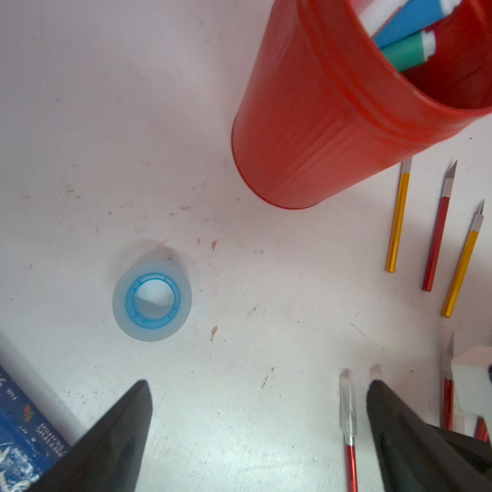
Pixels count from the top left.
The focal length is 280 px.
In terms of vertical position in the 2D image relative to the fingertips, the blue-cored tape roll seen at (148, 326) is further up.
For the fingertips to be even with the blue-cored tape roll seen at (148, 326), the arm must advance 8 centimetres.
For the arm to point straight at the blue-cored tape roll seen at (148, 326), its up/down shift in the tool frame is 4 centimetres down.
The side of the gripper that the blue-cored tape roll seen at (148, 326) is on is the left.
